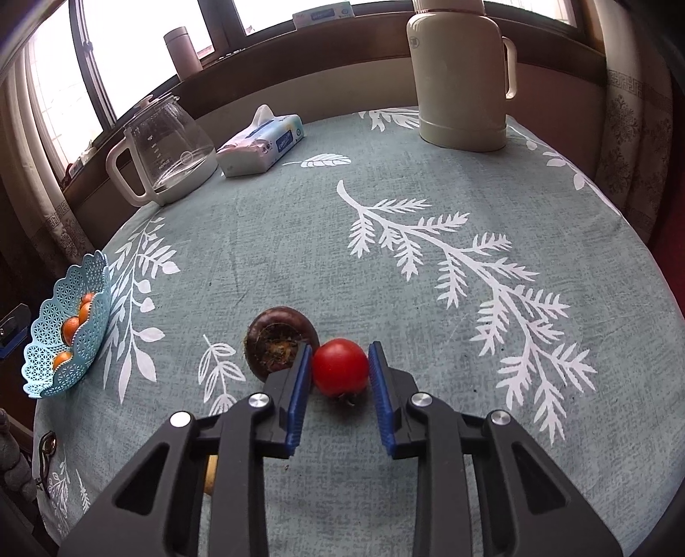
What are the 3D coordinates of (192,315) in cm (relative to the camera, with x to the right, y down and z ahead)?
(-12.3, 2.7, 19.3)

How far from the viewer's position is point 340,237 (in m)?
0.205

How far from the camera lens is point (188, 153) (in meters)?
0.368

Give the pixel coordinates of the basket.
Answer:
[92,274]

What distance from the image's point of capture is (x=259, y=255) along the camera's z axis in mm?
218

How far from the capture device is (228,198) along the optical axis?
0.297 m

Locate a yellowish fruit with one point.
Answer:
[210,476]

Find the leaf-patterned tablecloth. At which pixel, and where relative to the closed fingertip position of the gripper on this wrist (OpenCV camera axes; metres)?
(385, 206), offset (0.038, -0.101, 0.086)

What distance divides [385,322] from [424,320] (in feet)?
0.075

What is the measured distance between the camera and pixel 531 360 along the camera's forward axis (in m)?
0.108

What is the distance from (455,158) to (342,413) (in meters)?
0.268

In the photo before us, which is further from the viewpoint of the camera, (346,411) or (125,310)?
(125,310)

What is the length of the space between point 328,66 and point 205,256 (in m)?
0.478

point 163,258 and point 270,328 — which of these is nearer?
point 270,328

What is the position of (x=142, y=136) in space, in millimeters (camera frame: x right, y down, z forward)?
(-340, -253, 305)

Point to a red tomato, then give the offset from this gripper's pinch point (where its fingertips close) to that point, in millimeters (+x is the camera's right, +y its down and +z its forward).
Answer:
(341, 366), offset (-1, 2, -13)

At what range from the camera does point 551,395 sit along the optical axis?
0.093 m

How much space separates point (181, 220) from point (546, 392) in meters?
0.406

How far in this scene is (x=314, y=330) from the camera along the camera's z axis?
0.475 feet

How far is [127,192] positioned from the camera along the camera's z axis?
0.332 m

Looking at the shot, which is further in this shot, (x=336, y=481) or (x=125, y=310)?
(x=125, y=310)
